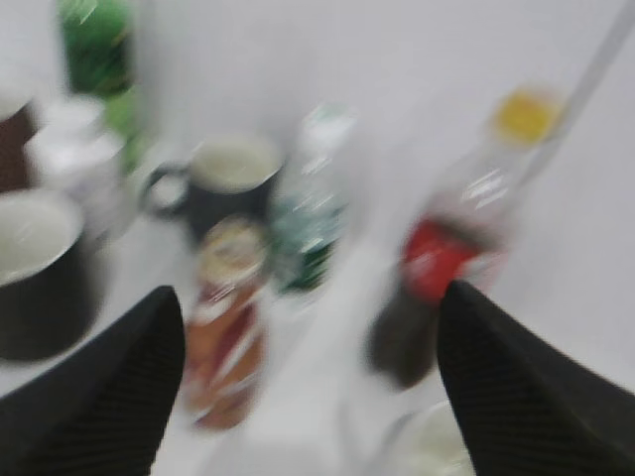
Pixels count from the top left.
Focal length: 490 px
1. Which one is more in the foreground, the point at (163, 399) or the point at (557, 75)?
The point at (163, 399), I think.
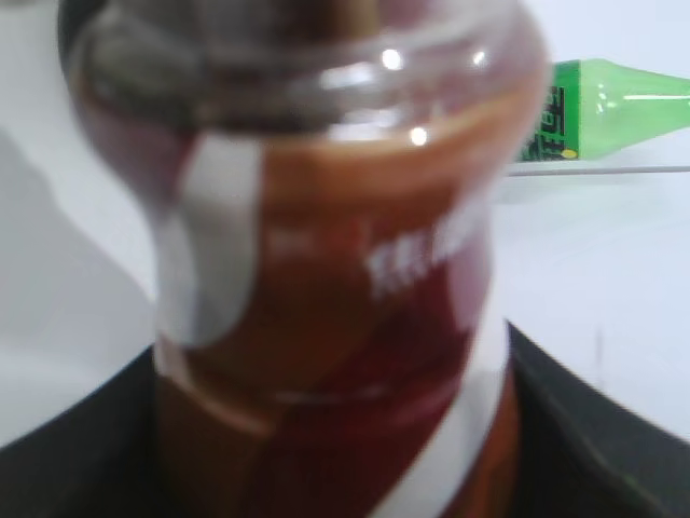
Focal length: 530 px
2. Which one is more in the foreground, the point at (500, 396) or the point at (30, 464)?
The point at (30, 464), I think.
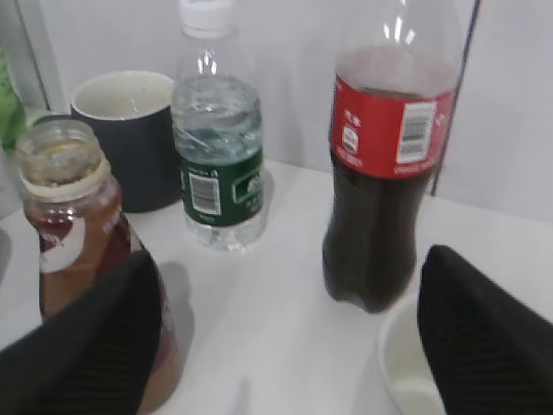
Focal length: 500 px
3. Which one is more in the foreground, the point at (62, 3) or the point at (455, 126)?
The point at (455, 126), I think.
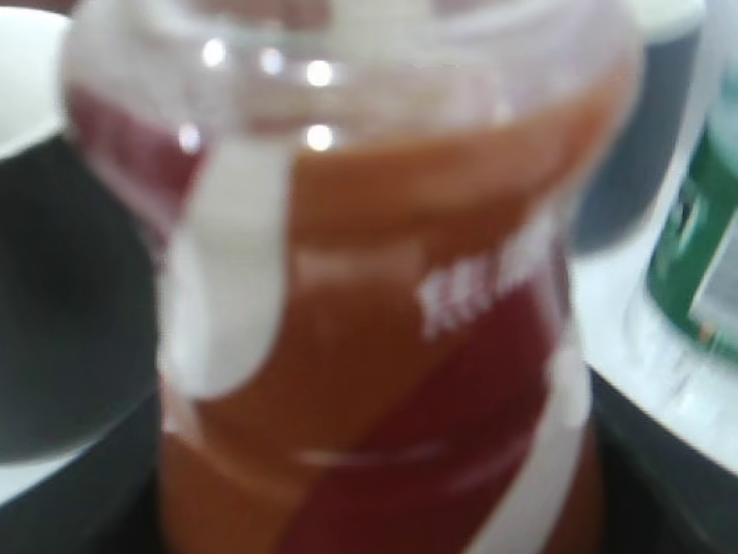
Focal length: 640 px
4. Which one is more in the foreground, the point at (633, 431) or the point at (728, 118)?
The point at (633, 431), I think.
